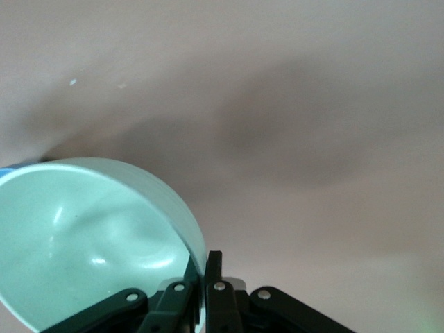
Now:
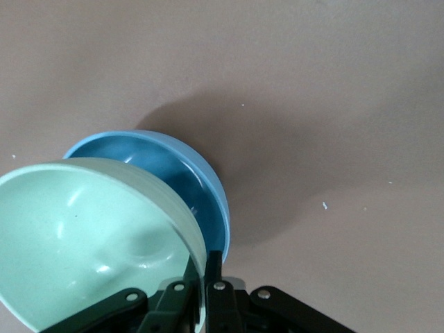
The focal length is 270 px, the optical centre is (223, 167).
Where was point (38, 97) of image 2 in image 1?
out of view
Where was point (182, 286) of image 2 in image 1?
on the gripper
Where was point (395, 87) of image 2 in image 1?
[182, 164]
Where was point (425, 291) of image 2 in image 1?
hidden
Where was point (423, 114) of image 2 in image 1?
[196, 180]
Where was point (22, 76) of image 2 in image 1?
out of view
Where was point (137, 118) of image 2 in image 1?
[39, 146]
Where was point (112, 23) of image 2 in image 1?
[23, 88]
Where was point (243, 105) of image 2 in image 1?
[104, 153]
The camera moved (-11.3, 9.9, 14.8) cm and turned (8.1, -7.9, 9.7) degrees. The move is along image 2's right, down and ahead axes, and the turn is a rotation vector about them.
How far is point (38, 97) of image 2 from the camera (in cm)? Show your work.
Same point in image 1: out of view, so can't triangulate
Depth by eye: about 23.2 cm
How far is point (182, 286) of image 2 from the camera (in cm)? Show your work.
Same point in image 1: it moves with the camera, so can't triangulate
Depth by eye: about 11.7 cm
